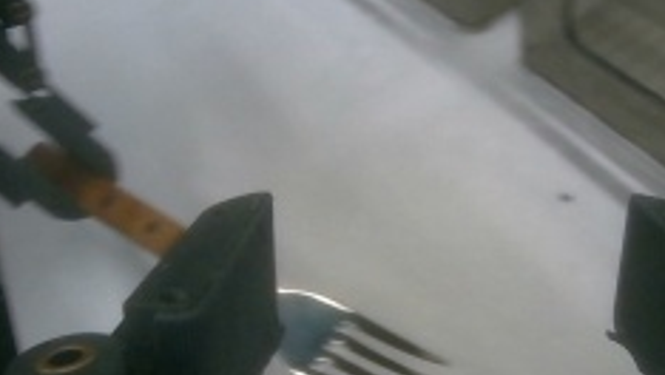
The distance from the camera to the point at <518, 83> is 26.7 cm.
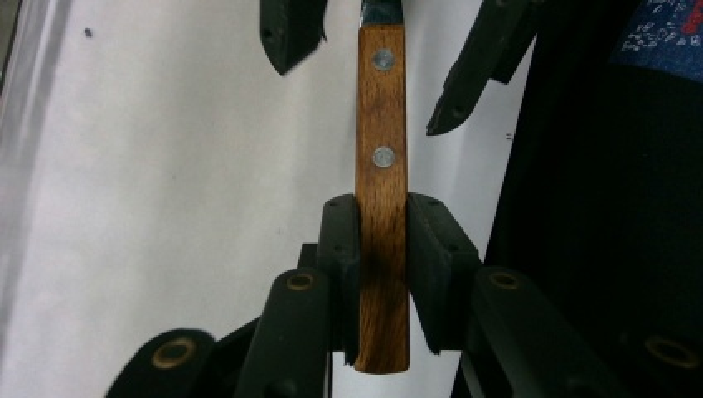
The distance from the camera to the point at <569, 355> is 4.8 cm.
